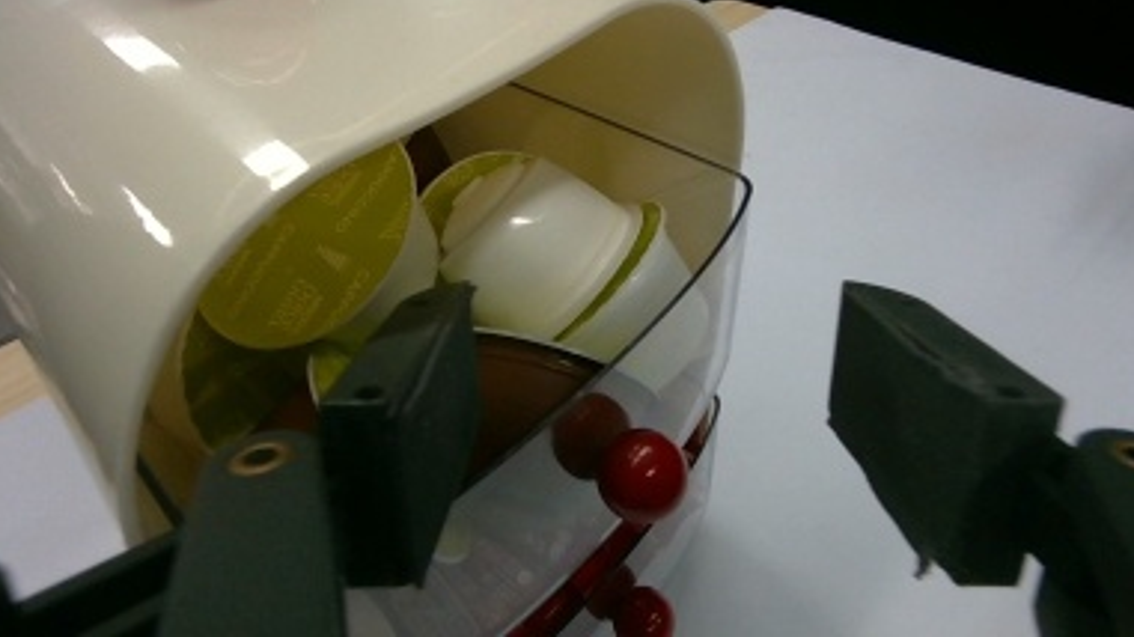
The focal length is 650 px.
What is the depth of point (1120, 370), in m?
0.295
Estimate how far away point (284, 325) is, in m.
0.126
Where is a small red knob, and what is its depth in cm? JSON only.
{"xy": [641, 605], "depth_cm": 17.5}
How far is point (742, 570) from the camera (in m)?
0.241
